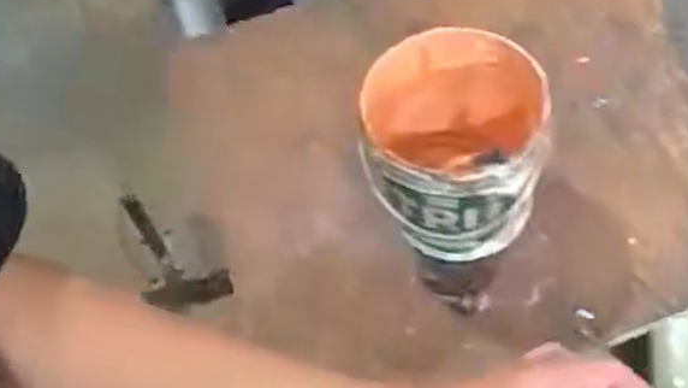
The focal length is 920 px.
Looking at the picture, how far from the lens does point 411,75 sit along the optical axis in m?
0.660

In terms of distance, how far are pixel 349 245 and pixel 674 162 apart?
0.861 ft

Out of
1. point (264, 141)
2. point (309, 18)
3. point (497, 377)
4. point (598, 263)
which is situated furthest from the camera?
point (309, 18)

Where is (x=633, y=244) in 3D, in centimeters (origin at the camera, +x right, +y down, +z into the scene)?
(21.4, 3.8, 66.8)

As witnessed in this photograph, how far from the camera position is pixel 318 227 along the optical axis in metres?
0.701

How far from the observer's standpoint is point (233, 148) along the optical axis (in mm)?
733

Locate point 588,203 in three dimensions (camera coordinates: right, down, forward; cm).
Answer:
(18.8, 0.7, 69.3)

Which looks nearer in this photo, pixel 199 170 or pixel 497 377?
pixel 497 377

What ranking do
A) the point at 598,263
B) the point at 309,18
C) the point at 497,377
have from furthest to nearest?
the point at 309,18, the point at 598,263, the point at 497,377

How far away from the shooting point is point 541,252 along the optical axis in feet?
2.242

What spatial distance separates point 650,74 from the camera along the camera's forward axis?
0.755m

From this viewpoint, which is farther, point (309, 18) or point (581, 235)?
point (309, 18)

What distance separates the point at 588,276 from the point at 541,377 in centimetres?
22.2

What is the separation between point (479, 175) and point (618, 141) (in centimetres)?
20.4

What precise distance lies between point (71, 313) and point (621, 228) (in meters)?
0.399

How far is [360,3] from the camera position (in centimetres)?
83.6

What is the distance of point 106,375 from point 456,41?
323 mm

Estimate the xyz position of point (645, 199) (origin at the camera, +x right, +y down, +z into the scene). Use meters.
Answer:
(0.230, 0.005, 0.685)

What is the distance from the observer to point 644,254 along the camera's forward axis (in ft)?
2.173

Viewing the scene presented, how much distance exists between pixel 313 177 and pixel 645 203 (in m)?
0.256

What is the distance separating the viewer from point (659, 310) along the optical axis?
0.643m

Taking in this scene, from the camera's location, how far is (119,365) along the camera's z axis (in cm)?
46.5

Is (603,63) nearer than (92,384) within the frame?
No
